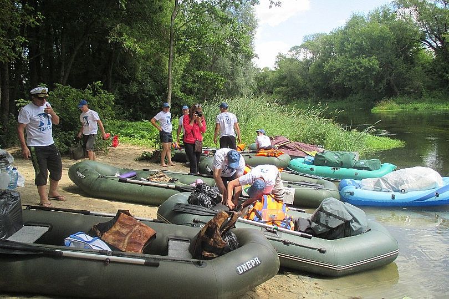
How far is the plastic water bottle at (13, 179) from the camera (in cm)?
537.1
